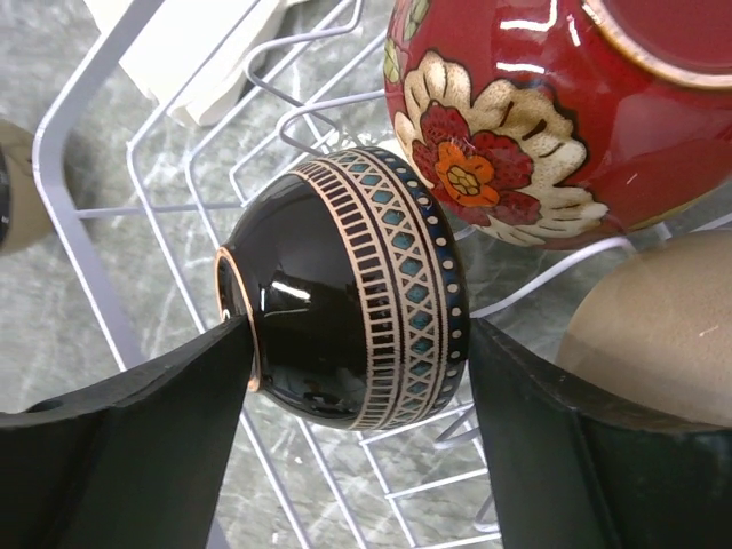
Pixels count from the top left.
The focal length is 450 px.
Prompt: Is rightward gripper motion going to take it toward the red flowered bowl at (565, 122)? Reply YES or NO.
Response: YES.

Prompt: Is it at most 1.9 centimetres in a straight line from the gripper's fingertips to the patterned bowl at (339, 262)? Reply YES or NO.
Response: NO.

Prompt: Direction in the image for moving the red flowered bowl at (565, 122) to the patterned bowl at (339, 262)? Answer up or down.
Response: down

